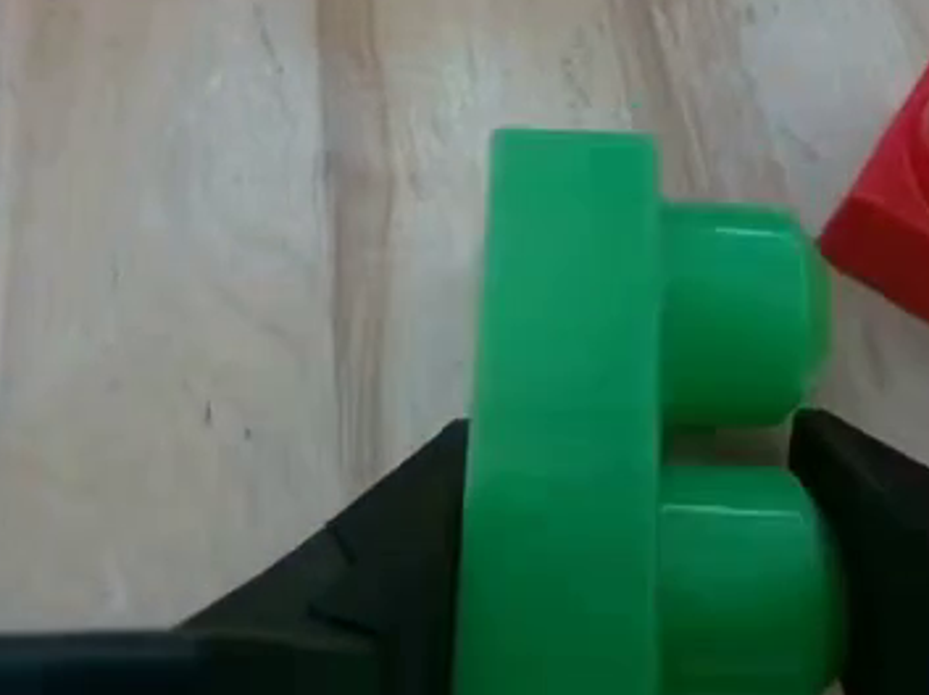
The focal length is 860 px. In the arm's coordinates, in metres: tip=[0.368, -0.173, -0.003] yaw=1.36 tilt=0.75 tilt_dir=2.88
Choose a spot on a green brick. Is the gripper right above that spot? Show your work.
Green brick: pixel (640, 448)
Where the gripper would land: (632, 444)
Error right in the image ≈ -0.002 m
Error up in the image ≈ -0.006 m
Image right, in the arm's axes = (cos(yaw), sin(yaw)) = (cos(1.36), sin(1.36)) = (0.209, 0.978)
Image up, in the arm's axes = (-sin(yaw), cos(yaw)) = (-0.978, 0.209)
Move = error right × image right + error up × image up = -0.002 × (0.209, 0.978) + (-0.006) × (-0.978, 0.209) = (0.005, -0.003) m
Target = tip + move = (0.368, -0.173) + (0.005, -0.003) = (0.373, -0.176) m
Distance to move = √(0.005² + (-0.003)²) = 0.006 m
Lined up (within 0.02 m)? 0.006 < 0.02, so yes
